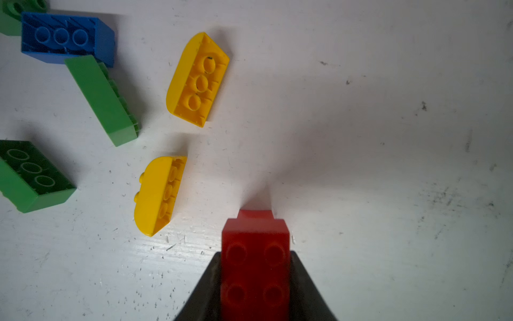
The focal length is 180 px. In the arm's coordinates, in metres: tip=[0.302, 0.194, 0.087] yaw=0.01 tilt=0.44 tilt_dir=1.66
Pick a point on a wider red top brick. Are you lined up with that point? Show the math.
Wider red top brick: pixel (255, 267)
Going straight down, the gripper lands at: (256, 261)
Gap right in the image ≈ 0.000 m
Gap up in the image ≈ 0.008 m, ignoring height (the point only appears below the landing spot because of the viewpoint)
Image right, in the arm's axes = (cos(yaw), sin(yaw)) = (cos(0.01), sin(0.01)) = (1.000, 0.010)
Image up, in the arm's axes = (-sin(yaw), cos(yaw)) = (-0.010, 1.000)
Move = gap right * image right + gap up * image up = 0.000 * (1.000, 0.010) + 0.008 * (-0.010, 1.000) = (0.000, 0.008) m
Goal = tip + move = (0.302, 0.194) + (0.000, 0.008) = (0.302, 0.202) m
Distance to move = sqrt(0.000^2 + 0.008^2) = 0.008 m
Lined up (within 0.02 m)? 0.008 < 0.02, so yes
